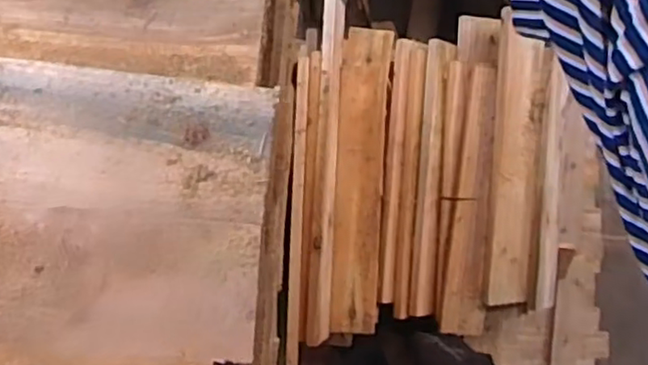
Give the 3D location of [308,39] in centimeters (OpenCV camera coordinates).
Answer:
(-2.8, -25.3, 114.5)

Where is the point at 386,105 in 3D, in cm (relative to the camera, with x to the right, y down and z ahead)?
(11.4, -14.1, 117.4)

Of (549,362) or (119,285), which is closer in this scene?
(119,285)

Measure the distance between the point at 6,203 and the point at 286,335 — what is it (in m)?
0.766

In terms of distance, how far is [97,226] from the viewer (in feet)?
1.217

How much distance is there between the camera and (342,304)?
1.153m

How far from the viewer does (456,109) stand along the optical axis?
1.190 m

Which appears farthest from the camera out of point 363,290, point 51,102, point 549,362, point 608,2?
point 549,362

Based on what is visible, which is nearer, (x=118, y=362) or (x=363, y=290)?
(x=118, y=362)

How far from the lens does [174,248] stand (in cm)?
37.3

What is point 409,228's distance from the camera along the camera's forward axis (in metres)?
1.185

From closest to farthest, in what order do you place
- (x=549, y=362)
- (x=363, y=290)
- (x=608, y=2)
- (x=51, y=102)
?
(x=608, y=2)
(x=51, y=102)
(x=363, y=290)
(x=549, y=362)

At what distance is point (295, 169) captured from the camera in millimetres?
1078

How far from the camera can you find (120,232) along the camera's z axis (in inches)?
14.59

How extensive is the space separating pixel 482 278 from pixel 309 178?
0.378m

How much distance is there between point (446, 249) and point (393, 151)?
20.6 cm

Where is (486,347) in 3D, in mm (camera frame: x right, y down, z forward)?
(337, 342, 1335)

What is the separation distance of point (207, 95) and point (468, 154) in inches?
34.59

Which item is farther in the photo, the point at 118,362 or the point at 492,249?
the point at 492,249

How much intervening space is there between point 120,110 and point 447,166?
0.883 metres

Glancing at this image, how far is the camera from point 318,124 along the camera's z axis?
1096 mm

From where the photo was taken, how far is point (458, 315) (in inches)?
46.77
